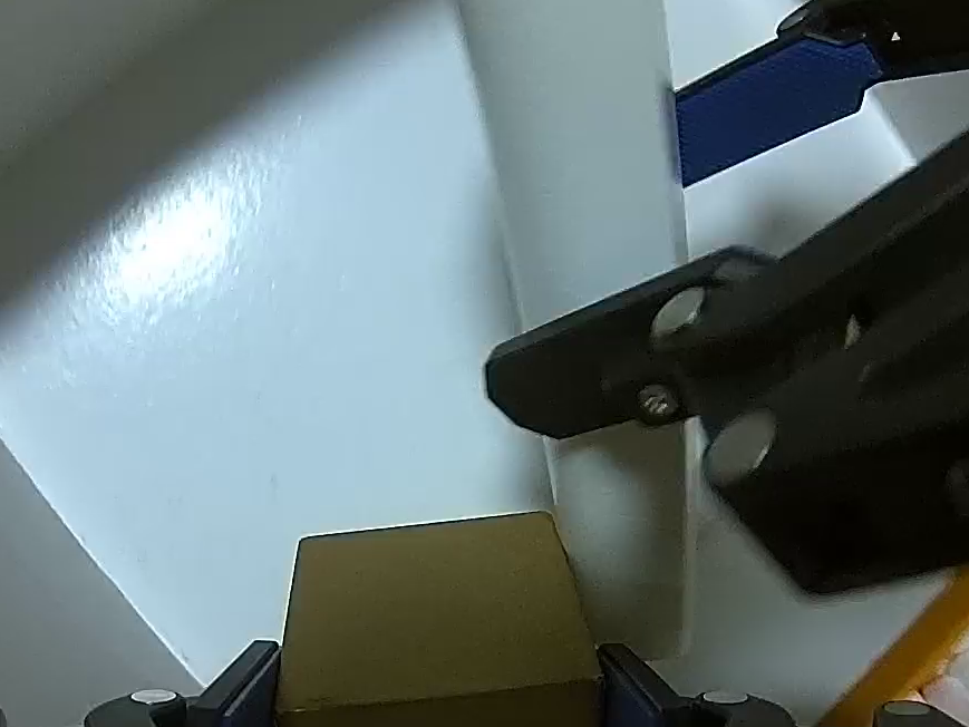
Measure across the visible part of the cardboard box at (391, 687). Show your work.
Actual span ≈ 5.1 cm
Endpoints: (279, 699), (597, 666)
Span in the image = √((597 - 279)² + (699 - 666)²) = 320 px
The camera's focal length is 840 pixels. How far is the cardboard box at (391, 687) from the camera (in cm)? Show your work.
Depth = focal length × actual span / span in the image = 840 × 5.1 / 320 = 13.4 cm
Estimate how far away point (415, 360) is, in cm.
19.9
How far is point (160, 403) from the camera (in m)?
0.204
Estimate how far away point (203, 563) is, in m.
0.207
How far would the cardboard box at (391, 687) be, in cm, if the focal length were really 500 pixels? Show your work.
Depth = focal length × actual span / span in the image = 500 × 5.1 / 320 = 8.0 cm
